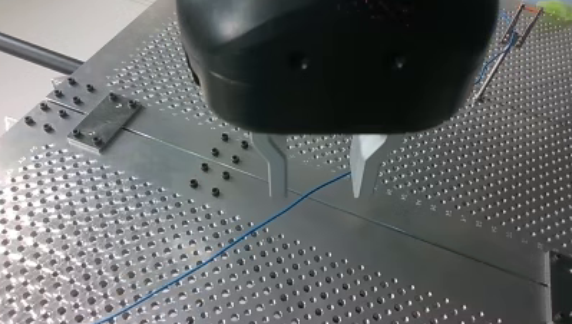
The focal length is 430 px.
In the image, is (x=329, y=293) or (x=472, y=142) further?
(x=472, y=142)

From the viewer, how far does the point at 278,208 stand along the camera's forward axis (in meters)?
0.541

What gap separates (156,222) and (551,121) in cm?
63.6

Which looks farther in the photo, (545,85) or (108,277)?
(545,85)

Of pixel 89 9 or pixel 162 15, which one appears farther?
pixel 89 9

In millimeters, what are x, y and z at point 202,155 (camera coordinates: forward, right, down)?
(581, -111, -9)

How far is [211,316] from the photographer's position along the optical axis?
44.5cm

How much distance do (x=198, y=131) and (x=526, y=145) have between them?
19.53 inches

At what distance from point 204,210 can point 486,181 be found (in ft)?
1.288

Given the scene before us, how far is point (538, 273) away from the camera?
527 millimetres

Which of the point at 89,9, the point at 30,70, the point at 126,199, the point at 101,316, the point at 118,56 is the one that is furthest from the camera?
the point at 89,9

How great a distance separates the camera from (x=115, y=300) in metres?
0.444

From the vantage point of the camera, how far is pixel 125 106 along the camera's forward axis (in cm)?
61.5

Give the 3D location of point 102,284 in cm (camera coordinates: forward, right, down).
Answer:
(45.7, -19.3, 12.9)

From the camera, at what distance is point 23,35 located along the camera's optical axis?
1771mm

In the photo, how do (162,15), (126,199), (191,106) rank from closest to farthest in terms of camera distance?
(126,199)
(191,106)
(162,15)

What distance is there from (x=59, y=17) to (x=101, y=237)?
1.709 meters

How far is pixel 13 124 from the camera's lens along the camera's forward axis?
1.946 ft

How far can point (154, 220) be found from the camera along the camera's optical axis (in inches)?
20.06

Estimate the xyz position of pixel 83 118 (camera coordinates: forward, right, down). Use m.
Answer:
(0.593, -0.273, -0.059)

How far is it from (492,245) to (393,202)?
0.131 metres

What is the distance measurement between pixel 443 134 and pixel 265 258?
0.350m

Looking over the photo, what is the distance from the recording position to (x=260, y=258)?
49.3 centimetres
